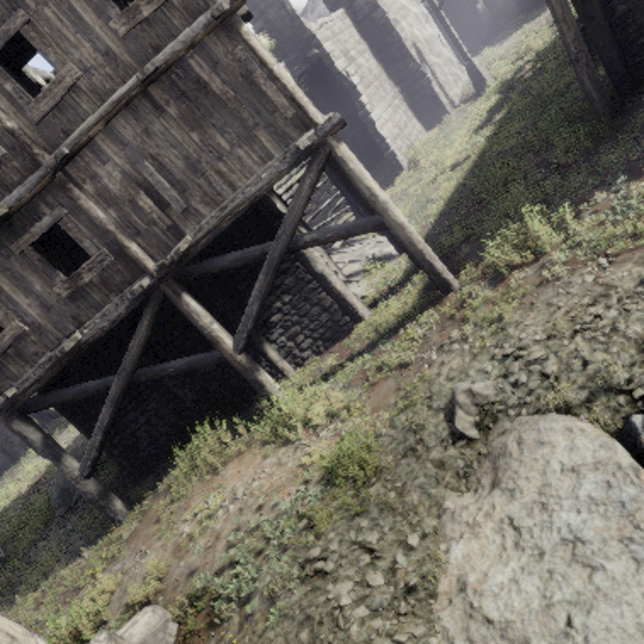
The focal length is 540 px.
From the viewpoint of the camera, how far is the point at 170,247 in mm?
11685

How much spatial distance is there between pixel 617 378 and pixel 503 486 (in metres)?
2.11

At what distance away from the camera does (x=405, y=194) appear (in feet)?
74.8

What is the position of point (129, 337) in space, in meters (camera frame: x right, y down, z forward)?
(-4.88, 0.41, 14.26)

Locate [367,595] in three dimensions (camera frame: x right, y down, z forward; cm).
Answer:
(54, 317, 619)

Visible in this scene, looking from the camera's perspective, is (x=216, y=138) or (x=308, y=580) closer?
(x=308, y=580)

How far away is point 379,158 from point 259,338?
1846 centimetres

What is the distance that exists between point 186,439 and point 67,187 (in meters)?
6.93

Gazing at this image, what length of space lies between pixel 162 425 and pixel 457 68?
85.5 ft

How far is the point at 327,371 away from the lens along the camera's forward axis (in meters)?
13.7

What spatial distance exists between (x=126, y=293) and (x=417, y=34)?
2292cm

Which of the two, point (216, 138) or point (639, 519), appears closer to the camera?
point (639, 519)

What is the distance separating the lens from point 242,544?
8707 mm

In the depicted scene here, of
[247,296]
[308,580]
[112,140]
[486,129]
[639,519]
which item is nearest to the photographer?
[639,519]

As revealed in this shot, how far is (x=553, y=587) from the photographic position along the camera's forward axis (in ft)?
17.0

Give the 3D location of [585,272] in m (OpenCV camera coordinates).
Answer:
(4.56, -0.84, 9.14)

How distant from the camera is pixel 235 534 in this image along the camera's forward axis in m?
8.91

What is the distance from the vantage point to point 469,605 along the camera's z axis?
569 centimetres

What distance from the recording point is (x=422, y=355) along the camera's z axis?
35.8 ft

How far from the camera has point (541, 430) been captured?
688 centimetres

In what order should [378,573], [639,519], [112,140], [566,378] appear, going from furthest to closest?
[112,140], [566,378], [378,573], [639,519]

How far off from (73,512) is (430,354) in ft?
41.6
